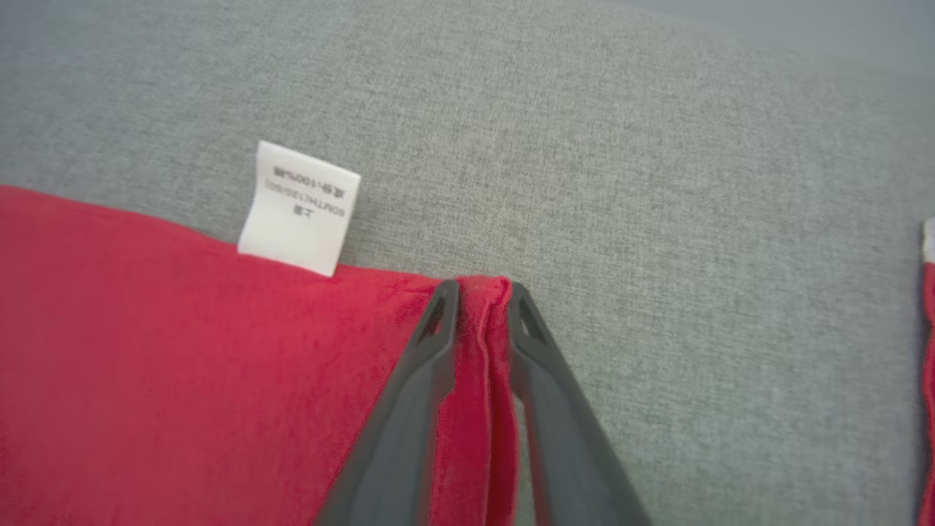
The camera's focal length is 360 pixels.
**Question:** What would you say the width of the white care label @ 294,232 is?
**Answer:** 26 mm

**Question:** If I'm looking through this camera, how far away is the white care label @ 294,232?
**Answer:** 99 mm

